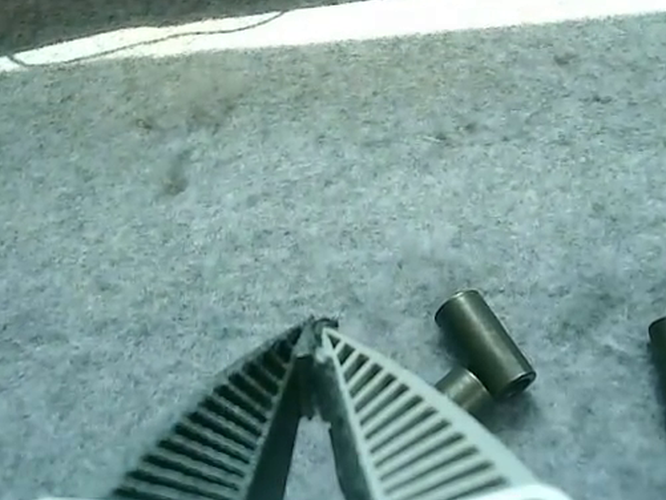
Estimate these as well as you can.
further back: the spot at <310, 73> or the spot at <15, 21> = The spot at <15, 21>
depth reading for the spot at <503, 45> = 29.3cm
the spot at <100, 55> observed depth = 32.8cm
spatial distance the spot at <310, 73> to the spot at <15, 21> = 19.2cm
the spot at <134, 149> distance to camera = 28.2cm
